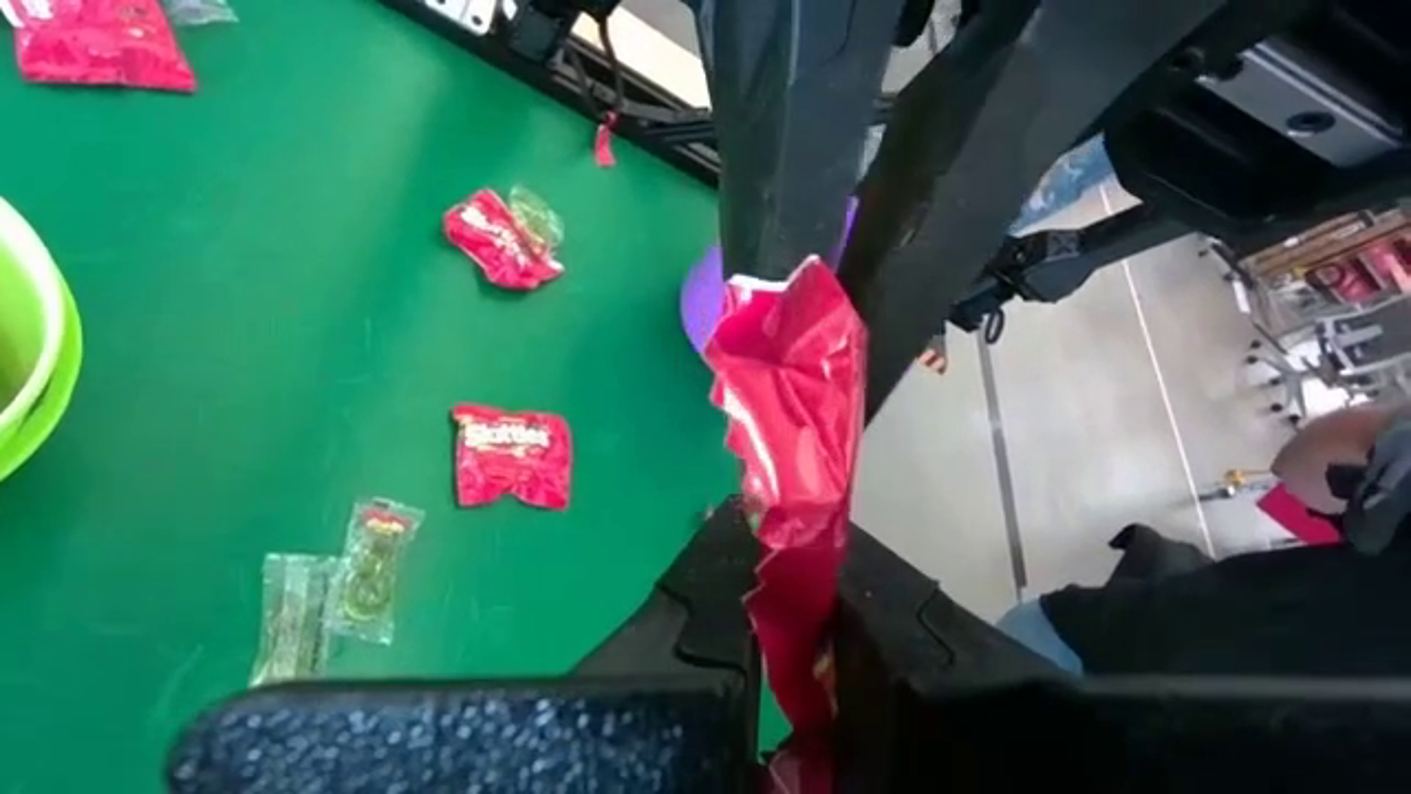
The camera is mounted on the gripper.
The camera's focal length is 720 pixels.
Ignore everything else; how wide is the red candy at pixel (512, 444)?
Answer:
About 0.053 m.
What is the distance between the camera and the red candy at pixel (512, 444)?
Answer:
About 0.470 m.
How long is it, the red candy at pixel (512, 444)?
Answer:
About 0.079 m.
